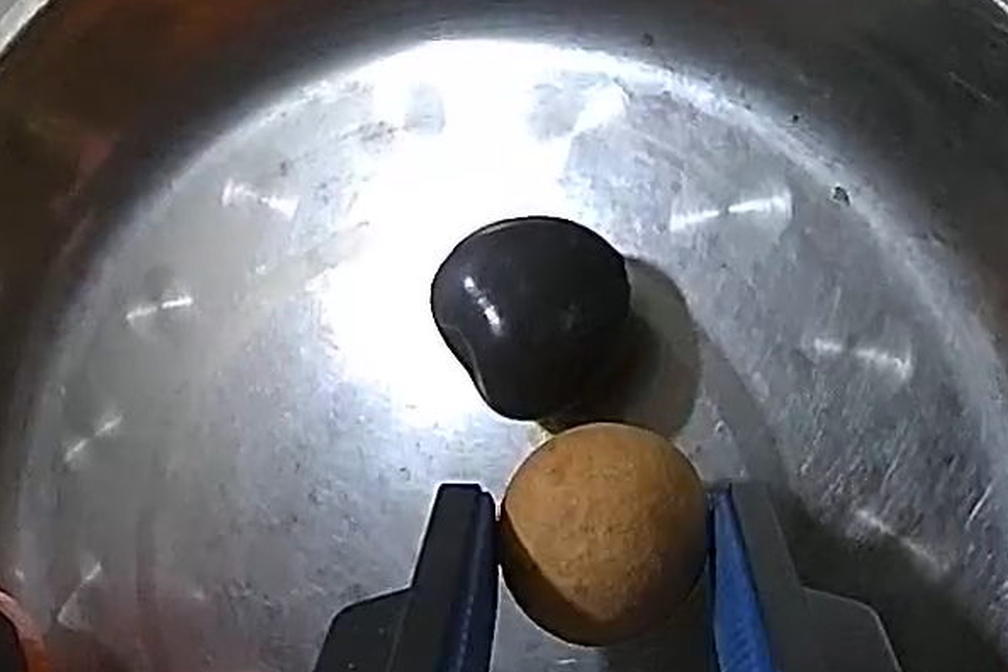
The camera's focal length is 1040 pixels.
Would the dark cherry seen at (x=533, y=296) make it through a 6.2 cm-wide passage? Yes
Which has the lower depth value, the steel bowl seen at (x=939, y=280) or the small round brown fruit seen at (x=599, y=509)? small round brown fruit
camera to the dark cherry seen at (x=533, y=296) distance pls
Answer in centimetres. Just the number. 13
